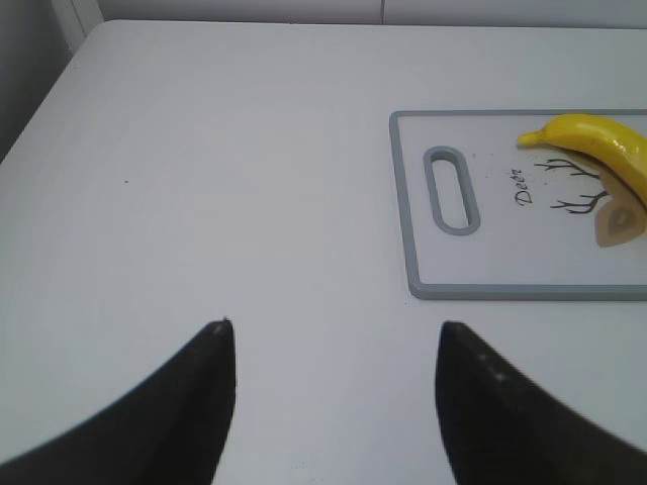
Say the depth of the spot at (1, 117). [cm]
approximately 57.9 cm

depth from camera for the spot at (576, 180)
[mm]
approximately 460 mm

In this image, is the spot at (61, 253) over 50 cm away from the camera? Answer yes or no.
no

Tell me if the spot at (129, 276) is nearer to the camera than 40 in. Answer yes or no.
yes

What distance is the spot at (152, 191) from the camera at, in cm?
approximately 46.3 cm

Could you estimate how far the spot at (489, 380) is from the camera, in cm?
approximately 9.9 cm

